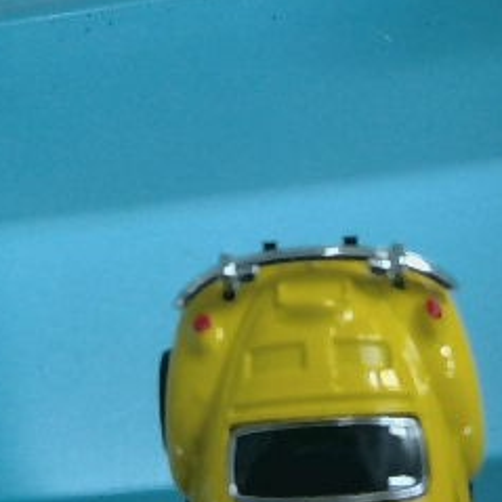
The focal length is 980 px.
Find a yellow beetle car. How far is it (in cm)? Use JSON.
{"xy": [322, 400], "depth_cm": 13.3}
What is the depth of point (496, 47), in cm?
27.2
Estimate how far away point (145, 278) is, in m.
0.304
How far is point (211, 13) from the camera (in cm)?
27.7
